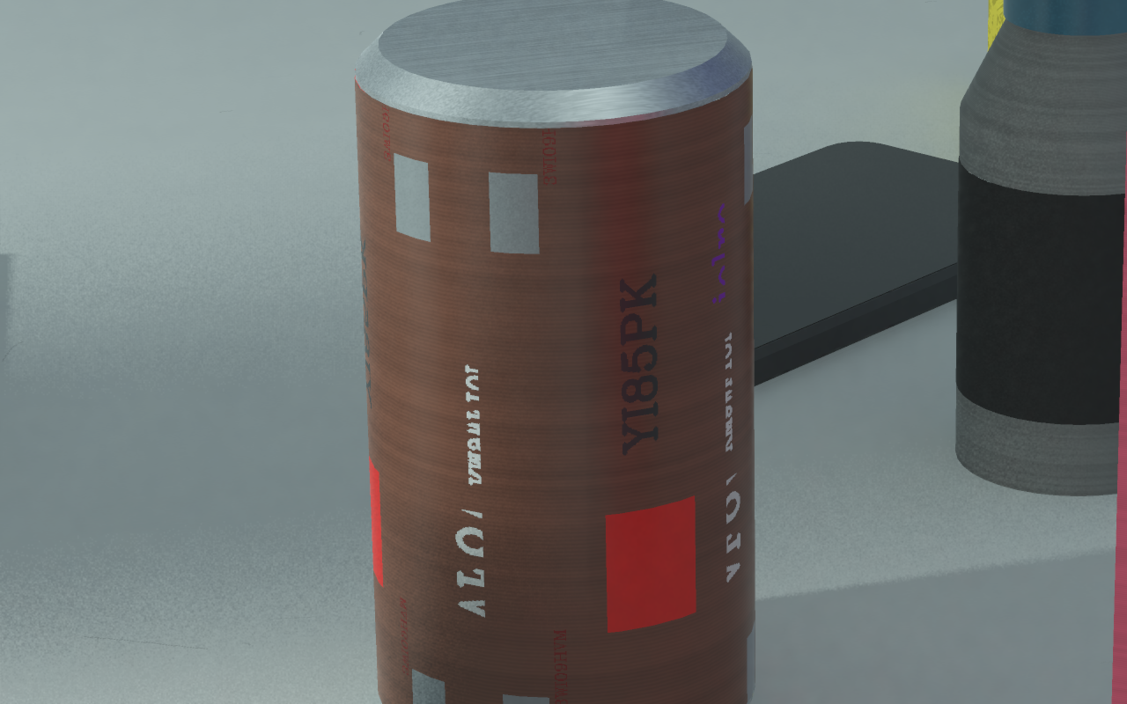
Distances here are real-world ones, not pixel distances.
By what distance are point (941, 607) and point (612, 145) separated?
0.482ft

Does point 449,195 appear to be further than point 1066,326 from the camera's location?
No

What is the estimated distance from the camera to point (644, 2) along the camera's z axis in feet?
2.454

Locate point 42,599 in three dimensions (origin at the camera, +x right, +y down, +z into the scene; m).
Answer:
(-0.097, 0.046, 0.820)

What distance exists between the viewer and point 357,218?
3.355 feet

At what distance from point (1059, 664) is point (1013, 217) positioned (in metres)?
0.100

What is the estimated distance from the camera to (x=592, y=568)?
0.726 m

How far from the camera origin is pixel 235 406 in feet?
2.989

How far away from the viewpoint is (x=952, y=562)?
2.714 feet

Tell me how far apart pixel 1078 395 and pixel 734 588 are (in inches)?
5.06

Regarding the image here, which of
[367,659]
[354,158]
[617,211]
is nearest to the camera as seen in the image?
[617,211]

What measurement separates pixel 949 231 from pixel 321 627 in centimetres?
23.2

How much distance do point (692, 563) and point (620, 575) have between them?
14 millimetres

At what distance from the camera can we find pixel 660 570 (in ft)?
2.398

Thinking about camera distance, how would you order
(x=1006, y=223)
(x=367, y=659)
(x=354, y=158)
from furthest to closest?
(x=354, y=158)
(x=1006, y=223)
(x=367, y=659)

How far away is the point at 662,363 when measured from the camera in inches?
28.29

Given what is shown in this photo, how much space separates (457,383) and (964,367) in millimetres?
174

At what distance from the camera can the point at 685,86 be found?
70.8 centimetres

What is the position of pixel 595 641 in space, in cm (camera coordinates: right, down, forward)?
(0.5, 4.8, 73.1)

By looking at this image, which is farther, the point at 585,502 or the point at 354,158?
the point at 354,158

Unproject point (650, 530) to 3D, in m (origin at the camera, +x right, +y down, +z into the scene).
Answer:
(0.014, 0.030, 0.727)

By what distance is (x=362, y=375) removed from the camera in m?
0.926
